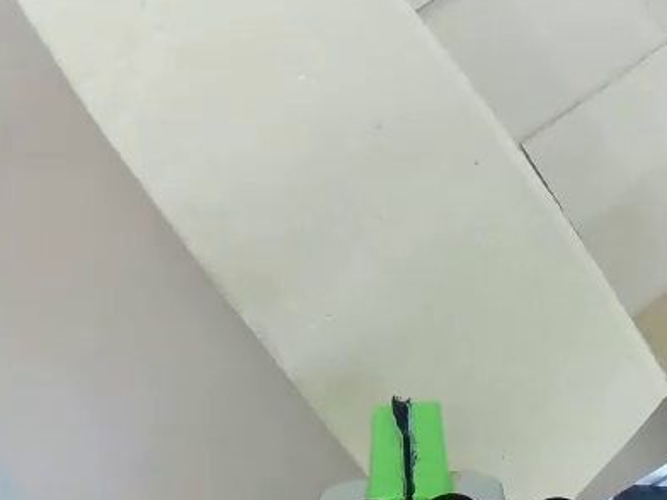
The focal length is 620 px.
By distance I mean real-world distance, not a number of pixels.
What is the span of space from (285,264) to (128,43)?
10.3cm

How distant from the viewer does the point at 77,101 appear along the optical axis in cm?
37.8

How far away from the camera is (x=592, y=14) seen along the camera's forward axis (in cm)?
31.4

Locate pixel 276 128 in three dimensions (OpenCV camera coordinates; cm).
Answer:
(-2.2, -4.6, 22.8)

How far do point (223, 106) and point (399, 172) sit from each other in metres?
0.07

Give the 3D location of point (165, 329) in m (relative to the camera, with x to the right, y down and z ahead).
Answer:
(-0.112, 0.052, 0.398)

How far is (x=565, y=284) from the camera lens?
0.809ft

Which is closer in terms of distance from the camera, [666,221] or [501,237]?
[501,237]

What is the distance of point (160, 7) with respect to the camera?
21.8 centimetres

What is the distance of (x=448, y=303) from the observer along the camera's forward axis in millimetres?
242

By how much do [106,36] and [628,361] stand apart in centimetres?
25.6

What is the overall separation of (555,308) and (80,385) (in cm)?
33.7

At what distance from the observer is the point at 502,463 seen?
0.804 ft

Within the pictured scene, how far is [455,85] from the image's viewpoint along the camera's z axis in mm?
241

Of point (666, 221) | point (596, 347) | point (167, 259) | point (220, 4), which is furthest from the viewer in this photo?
point (167, 259)

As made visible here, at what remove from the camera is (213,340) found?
1.291 ft

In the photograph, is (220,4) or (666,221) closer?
(220,4)

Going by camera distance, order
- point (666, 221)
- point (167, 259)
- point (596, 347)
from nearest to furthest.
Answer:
point (596, 347)
point (666, 221)
point (167, 259)

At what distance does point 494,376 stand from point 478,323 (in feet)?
0.08

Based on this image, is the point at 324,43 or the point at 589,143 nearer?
the point at 324,43

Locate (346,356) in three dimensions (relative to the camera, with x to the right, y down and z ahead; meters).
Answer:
(0.005, 0.040, 0.231)

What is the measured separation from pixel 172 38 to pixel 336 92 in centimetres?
6.6

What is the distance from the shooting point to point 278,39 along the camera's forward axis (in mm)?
229
